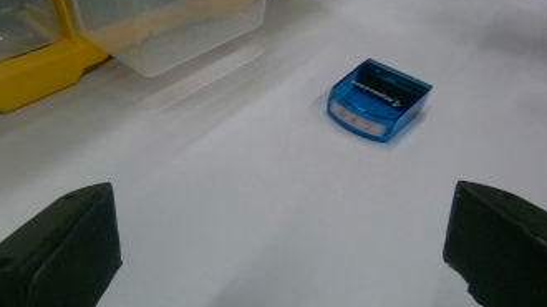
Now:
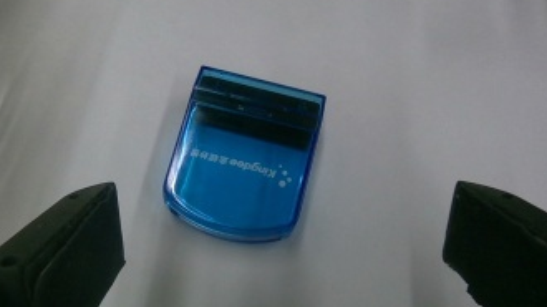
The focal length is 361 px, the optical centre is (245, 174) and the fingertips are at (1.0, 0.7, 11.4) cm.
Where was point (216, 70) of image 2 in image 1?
[375, 61]
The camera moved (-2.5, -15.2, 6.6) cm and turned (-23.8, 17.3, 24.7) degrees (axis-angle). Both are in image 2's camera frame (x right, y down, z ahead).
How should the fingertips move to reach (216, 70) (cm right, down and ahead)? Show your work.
In image 1: (375, 61)
Lens distortion: small
With the camera's turn undone = (375, 61) rotated by (23.8, -17.3, -24.7) degrees = (173, -162)
Disparity in y = -162 − 70 = -232 px
Pixels from centre = -162 − 174 = -336 px
Depth = (focal length × move down − pixels from centre × move ahead) / disparity = (361 × (-15.2) − (-336) × 6.6) / (-232) = (-5487.2 − (-2217.6)) / (-232) = -3269.6 / (-232) = 14.1 cm
Right of the camera = (x − centre x) × depth / focal length = (216 − 245) × 14.1 / 361 = -1.1 cm
Down from the camera = (y − centre y) × depth / focal length = (70 − 174) × 14.1 / 361 = -4.1 cm
Offset = (right, down, depth) − fingertips = (-1.1, -4.1, 14.1) − (1.0, 0.7, 11.4) = (-2.1, -4.8, 2.7) cm
Would the fingertips close on that exact spot? no
